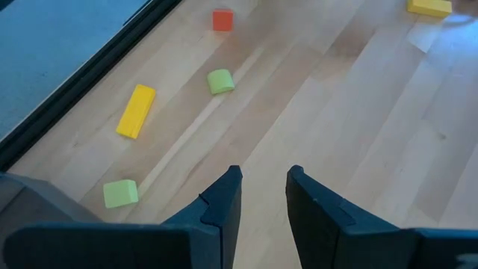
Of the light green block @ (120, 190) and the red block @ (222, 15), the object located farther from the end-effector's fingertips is the red block.
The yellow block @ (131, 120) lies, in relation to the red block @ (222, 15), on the left side of it in the image.
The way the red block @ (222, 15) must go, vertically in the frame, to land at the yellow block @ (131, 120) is down.
